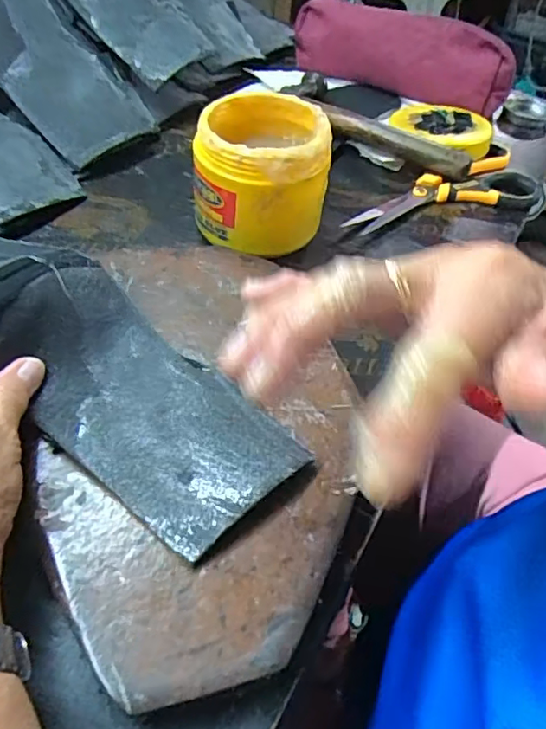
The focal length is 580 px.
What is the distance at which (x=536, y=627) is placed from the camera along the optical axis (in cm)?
22.4

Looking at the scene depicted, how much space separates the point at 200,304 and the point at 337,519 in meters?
0.161

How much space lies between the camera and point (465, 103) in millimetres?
551

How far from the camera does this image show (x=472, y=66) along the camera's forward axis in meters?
0.546

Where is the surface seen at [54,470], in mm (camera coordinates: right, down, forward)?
(-107, 52, 281)

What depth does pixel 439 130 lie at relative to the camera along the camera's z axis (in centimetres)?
51.0

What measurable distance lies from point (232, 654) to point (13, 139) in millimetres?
409

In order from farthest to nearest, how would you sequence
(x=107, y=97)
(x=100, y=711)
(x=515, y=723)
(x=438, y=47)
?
(x=438, y=47) → (x=107, y=97) → (x=100, y=711) → (x=515, y=723)

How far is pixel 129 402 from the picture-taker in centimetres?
29.9

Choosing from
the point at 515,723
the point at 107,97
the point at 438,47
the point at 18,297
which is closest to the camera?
the point at 515,723

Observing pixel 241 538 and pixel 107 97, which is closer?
pixel 241 538

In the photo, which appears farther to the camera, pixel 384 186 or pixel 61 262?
pixel 384 186

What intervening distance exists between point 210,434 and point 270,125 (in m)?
0.260

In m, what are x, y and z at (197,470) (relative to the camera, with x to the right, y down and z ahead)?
(-0.036, 0.050, 0.276)

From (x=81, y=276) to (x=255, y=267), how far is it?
11.9 centimetres

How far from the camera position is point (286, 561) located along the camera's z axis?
26.2 centimetres

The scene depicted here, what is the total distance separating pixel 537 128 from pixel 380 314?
0.509 meters

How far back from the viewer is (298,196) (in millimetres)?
378

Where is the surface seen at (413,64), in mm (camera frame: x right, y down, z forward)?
(136, -292, 555)

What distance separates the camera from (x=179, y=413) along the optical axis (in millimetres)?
296

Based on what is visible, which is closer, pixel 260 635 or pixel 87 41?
pixel 260 635

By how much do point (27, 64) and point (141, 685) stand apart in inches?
18.02

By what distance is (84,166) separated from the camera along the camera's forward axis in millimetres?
465
